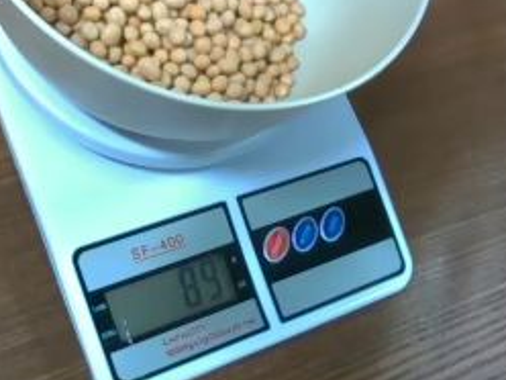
Question: How wide must the gripper open to fit around the display?
Answer: 2.0 cm

Question: how far away is the display from the camera in this shot
(A) 44.0 cm
(B) 76.1 cm
(C) 131.4 cm
(D) 25.5 cm
Answer: D

Question: How far from the camera would you say the white scale is?
(A) 26.7 cm
(B) 18.7 cm
Answer: A

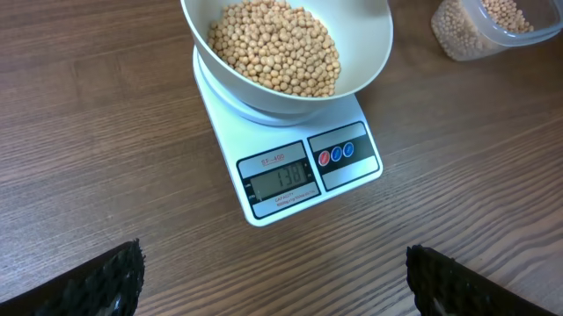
Question: how far away is the white scale from the camera in this shot
(A) 57.9 cm
(B) 27.1 cm
Answer: B

Question: How far from the camera would you say the display is?
(A) 14.6 cm
(B) 8.2 cm
(C) 26.2 cm
(D) 4.6 cm
Answer: C

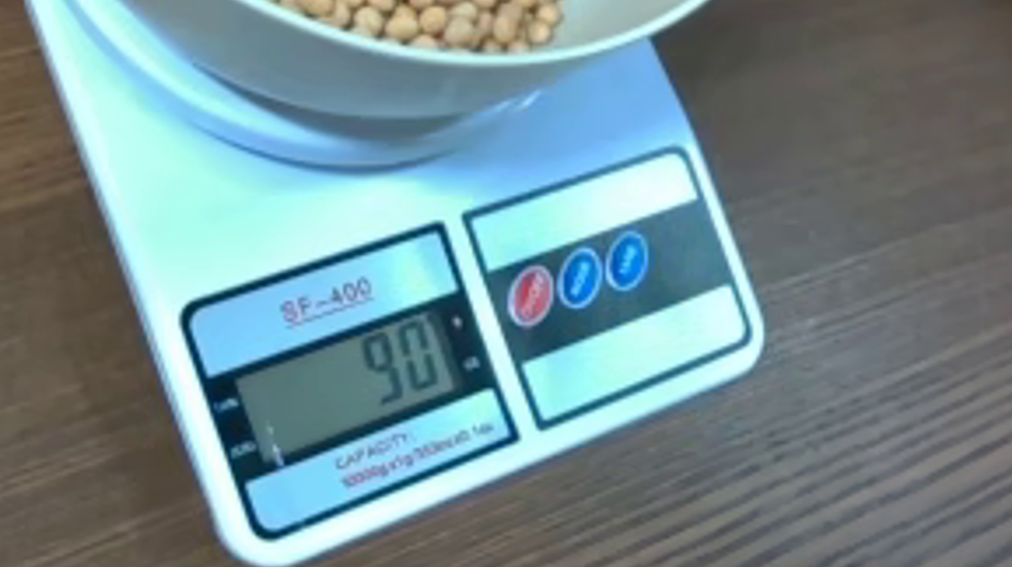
Question: how far away is the white scale from the camera in this shot
(A) 26.8 cm
(B) 13.7 cm
Answer: A

Question: How far from the camera would you say the display is?
(A) 56.0 cm
(B) 26.0 cm
Answer: B

